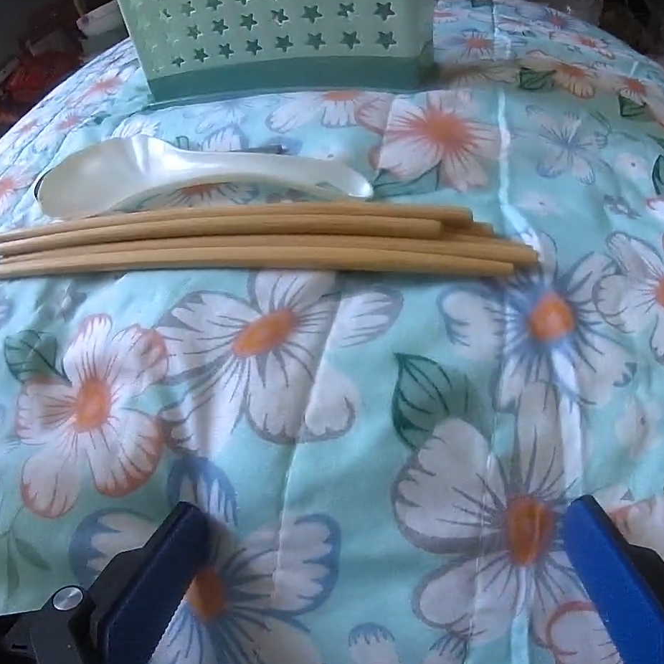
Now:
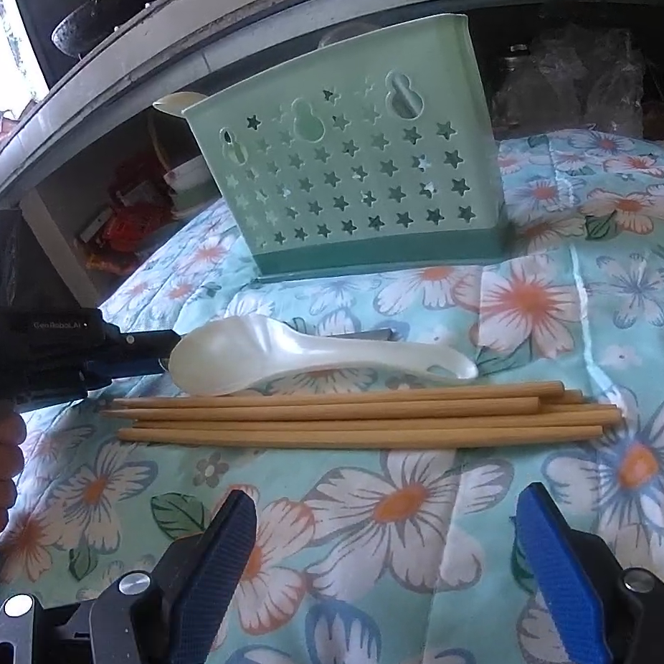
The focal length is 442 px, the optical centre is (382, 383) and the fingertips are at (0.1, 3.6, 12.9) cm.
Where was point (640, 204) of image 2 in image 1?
[584, 72]
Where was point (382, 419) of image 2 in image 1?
[256, 234]
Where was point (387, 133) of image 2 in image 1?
out of view
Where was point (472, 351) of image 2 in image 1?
[369, 172]
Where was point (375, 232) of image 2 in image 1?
[281, 53]
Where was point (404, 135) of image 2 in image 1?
out of view
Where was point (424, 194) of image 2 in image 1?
[342, 15]
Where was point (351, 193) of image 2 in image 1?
[262, 11]
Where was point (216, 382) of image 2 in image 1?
[86, 206]
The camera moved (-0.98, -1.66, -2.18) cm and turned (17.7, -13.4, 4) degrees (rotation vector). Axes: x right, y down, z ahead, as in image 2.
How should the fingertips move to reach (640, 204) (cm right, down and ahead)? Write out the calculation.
Same point in image 1: (584, 72)
Lens distortion: too large to triangulate
Depth ≈ 24.0 cm
Right of the camera ≈ 17.2 cm
Down from the camera ≈ -12.0 cm
Offset = (right, down, depth) - fingertips = (17.2, -12.0, 24.0) - (0.1, 3.6, 12.9) = (17.1, -15.6, 11.1) cm
Would the fingertips close on that exact spot? no
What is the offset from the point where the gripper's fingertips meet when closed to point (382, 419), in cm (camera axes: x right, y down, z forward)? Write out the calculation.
Same point in image 1: (256, 234)
Lens distortion: too large to triangulate
Depth ≈ 17.4 cm
Right of the camera = (x - centre x) × depth / focal length = (382 - 382) × 17.4 / 442 = 0.0 cm
Down from the camera = (y - centre y) × depth / focal length = (419 - 383) × 17.4 / 442 = 1.4 cm
Offset = (right, down, depth) - fingertips = (0.0, 1.4, 17.4) - (0.1, 3.6, 12.9) = (-0.1, -2.2, 4.5) cm
Would the fingertips close on that exact spot? no
